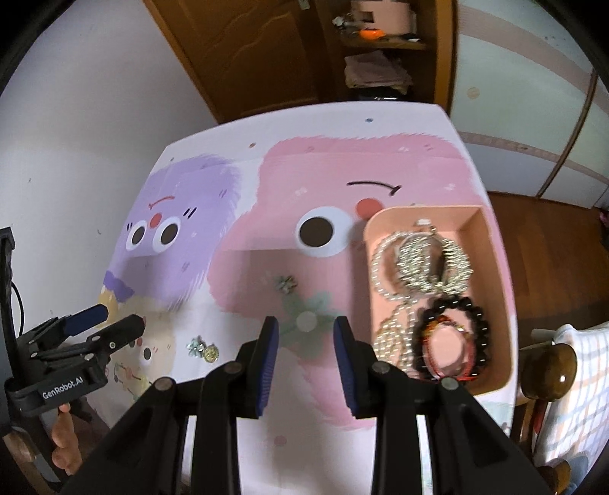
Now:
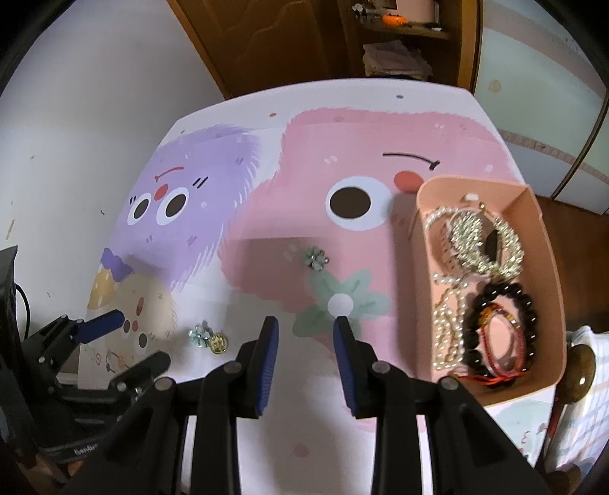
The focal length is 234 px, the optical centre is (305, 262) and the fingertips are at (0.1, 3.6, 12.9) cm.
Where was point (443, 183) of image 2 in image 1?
[394, 213]
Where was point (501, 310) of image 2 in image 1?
[450, 322]
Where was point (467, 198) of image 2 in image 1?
[419, 223]
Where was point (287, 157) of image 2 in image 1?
[264, 189]
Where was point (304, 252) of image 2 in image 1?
[276, 277]
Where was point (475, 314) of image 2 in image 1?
[423, 326]
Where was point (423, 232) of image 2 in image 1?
[373, 258]
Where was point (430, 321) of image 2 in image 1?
[378, 334]
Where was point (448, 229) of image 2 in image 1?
[396, 254]
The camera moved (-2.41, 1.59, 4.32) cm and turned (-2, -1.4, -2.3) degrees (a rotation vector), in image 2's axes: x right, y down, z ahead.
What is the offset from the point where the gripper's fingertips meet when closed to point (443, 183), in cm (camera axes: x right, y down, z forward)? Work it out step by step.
Same point in image 1: (394, 213)
Lens distortion: too large to triangulate
Estimated depth ≈ 16.5 cm
Right of the camera ≈ 11.8 cm
Down from the camera ≈ -6.7 cm
Offset = (right, down, depth) − fingertips = (11.8, -6.7, 16.5) − (0.1, 3.6, 12.9) = (11.7, -10.3, 3.6) cm
Would the fingertips close on that exact spot? no
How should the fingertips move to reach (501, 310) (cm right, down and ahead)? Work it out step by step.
Same point in image 1: (450, 322)
Lens distortion: too large to triangulate
Estimated depth ≈ 13.9 cm
Right of the camera ≈ 16.3 cm
Down from the camera ≈ 4.0 cm
Offset = (right, down, depth) − fingertips = (16.3, 4.0, 13.9) − (0.1, 3.6, 12.9) = (16.2, 0.4, 1.0) cm
Would the fingertips close on that exact spot? no
